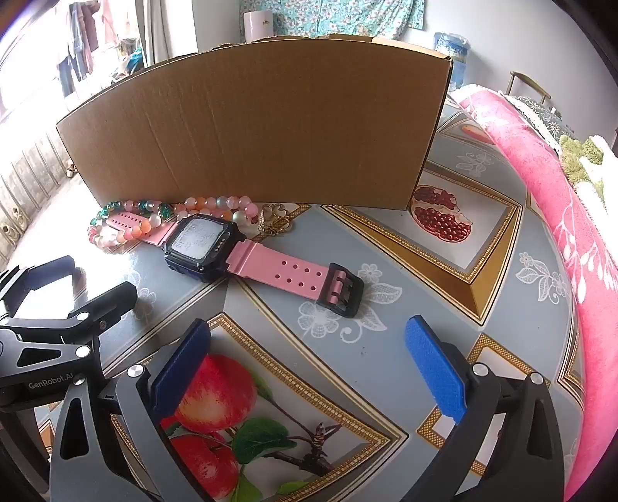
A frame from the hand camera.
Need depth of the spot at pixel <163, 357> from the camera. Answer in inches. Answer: 2.9 in
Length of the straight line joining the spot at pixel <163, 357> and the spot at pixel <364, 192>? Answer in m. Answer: 0.166 m
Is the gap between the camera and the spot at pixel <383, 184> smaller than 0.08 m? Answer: no
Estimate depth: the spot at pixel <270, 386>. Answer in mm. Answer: 113 mm
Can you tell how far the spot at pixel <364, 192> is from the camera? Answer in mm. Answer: 175 mm
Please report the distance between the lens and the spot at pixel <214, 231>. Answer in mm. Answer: 151 mm
